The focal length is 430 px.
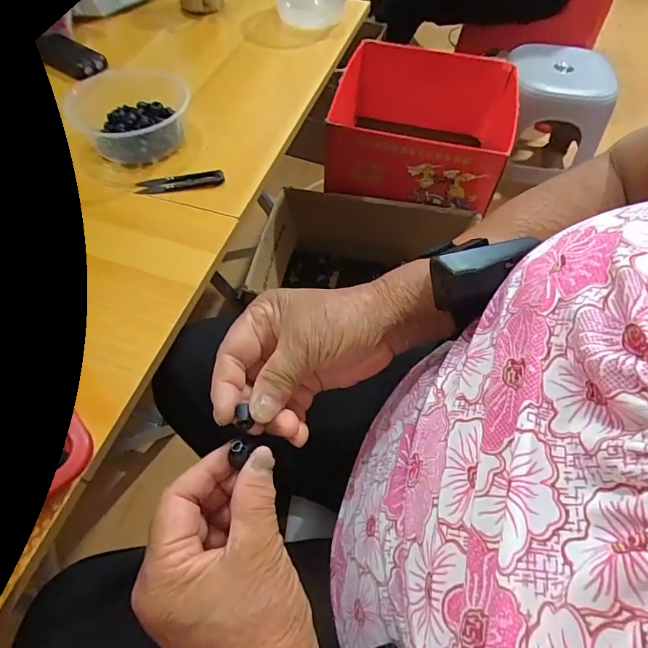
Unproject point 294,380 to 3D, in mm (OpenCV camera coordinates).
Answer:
(-17, 33, 252)

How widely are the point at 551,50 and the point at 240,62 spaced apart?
2.863 feet

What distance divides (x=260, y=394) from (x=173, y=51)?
0.72m

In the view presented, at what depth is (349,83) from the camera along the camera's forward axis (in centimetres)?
102.3

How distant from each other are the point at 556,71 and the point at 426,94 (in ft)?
1.17

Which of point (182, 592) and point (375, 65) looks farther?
point (375, 65)

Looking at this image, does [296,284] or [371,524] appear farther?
[296,284]

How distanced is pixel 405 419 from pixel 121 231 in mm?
367

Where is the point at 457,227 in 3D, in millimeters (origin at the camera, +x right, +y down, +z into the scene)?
(294, -214, 960)

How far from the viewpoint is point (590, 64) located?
1096mm

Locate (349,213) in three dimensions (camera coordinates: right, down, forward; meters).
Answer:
(0.057, -0.243, 0.960)

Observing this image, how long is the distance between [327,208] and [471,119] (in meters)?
0.47

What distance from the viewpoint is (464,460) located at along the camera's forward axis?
20.0cm

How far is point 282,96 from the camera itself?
2.710 feet

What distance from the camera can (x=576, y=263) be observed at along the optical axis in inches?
7.23

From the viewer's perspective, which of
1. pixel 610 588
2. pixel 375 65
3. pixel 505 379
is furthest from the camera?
pixel 375 65

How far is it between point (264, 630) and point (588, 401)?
0.17 m

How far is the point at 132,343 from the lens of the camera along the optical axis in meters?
0.40

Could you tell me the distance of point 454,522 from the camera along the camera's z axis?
0.620 feet

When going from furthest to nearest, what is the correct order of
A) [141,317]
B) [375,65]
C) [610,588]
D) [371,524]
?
[375,65] > [141,317] > [371,524] > [610,588]

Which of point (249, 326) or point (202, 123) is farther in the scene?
point (202, 123)

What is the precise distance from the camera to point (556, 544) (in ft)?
0.48

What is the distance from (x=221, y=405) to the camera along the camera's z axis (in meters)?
0.25
